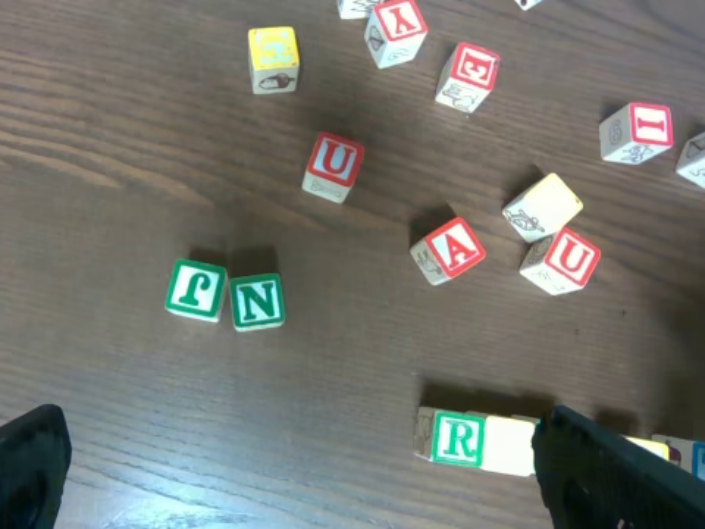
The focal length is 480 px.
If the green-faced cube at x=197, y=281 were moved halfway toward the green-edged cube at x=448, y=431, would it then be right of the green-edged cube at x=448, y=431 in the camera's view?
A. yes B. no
B

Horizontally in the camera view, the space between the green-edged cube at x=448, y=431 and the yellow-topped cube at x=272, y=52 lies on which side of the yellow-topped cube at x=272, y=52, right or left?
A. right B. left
A

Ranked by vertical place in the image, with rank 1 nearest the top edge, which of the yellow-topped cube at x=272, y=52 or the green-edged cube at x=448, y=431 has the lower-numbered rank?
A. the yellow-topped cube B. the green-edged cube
A

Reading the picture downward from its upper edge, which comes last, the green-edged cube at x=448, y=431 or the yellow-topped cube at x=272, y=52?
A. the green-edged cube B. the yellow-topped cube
A

